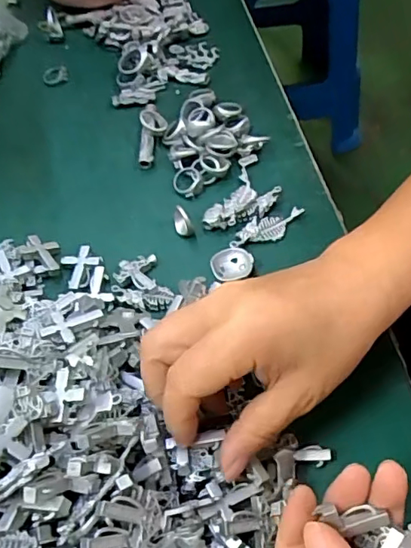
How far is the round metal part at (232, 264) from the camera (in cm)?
35.3
